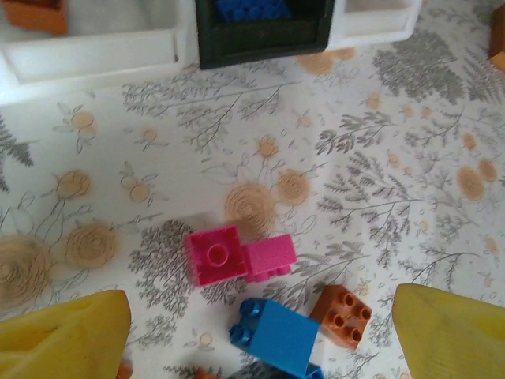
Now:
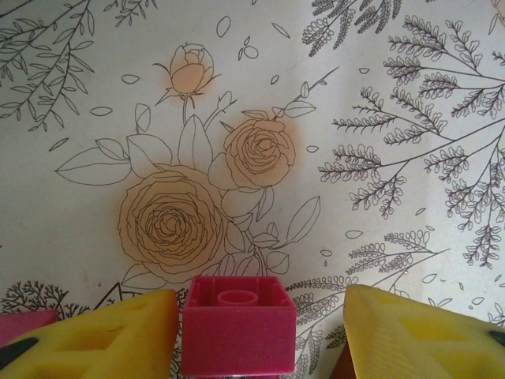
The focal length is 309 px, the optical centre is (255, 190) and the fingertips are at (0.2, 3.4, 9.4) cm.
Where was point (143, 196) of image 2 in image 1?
[239, 193]
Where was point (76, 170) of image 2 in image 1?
[211, 173]
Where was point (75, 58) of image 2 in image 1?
[221, 126]
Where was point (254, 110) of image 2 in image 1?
[292, 170]
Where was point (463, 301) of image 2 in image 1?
[376, 283]
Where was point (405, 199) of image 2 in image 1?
[352, 226]
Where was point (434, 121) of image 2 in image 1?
[365, 195]
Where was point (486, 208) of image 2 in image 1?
[386, 240]
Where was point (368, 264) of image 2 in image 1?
[335, 253]
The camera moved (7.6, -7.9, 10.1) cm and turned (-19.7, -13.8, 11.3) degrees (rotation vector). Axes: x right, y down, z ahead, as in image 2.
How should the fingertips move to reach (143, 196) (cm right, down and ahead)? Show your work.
Same point in image 1: (239, 193)
Lens distortion: small
Without the rotation = (239, 193) rotated by (19.7, 13.8, -11.3) degrees = (305, 78)
Shift in x = 305 − 143 = 162 px
Pixels from centre = 305 − 255 = 50 px
Depth = (focal length × move right − pixels from centre × move ahead) / shift = (309 × 7.6 − 50 × 10.1) / 162 = (2348.4 − 505) / 162 = 1843.4 / 162 = 11.4 cm
Right of the camera = (x − centre x) × depth / focal length = (143 − 255) × 11.4 / 309 = -4.1 cm
Down from the camera = (y − centre y) × depth / focal length = (196 − 190) × 11.4 / 309 = 0.2 cm
Offset = (right, down, depth) − fingertips = (-4.1, 0.2, 11.4) − (0.2, 3.4, 9.4) = (-4.3, -3.2, 2.0) cm
Is that point where the fingertips would close? no
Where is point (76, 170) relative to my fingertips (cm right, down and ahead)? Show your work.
Same point in image 1: (211, 173)
Lens distortion: small
Without the rotation = (211, 173) rotated by (19.7, 13.8, -11.3) degrees = (272, 63)
Shift in x = 272 − 76 = 196 px
Pixels from centre = 272 − 255 = 17 px
Depth = (focal length × move right − pixels from centre × move ahead) / shift = (309 × 7.6 − 17 × 10.1) / 196 = (2348.4 − 171.7) / 196 = 2176.7 / 196 = 11.1 cm
Right of the camera = (x − centre x) × depth / focal length = (76 − 255) × 11.1 / 309 = -6.4 cm
Down from the camera = (y − centre y) × depth / focal length = (170 − 190) × 11.1 / 309 = -0.7 cm
Offset = (right, down, depth) − fingertips = (-6.4, -0.7, 11.1) − (0.2, 3.4, 9.4) = (-6.6, -4.1, 1.7) cm
Is that point where the fingertips would close? no
